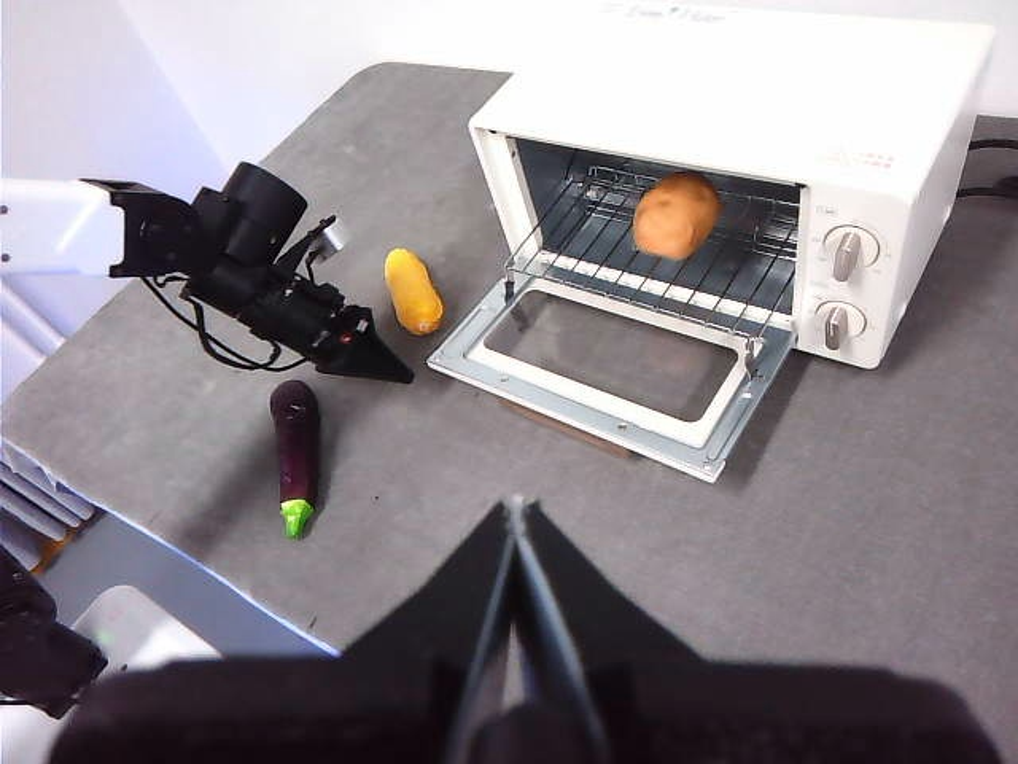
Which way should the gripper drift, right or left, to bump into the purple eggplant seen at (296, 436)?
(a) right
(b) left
(b)
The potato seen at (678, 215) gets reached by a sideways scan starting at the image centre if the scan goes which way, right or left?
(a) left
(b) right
(b)
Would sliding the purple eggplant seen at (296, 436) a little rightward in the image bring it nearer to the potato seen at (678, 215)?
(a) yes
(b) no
(a)
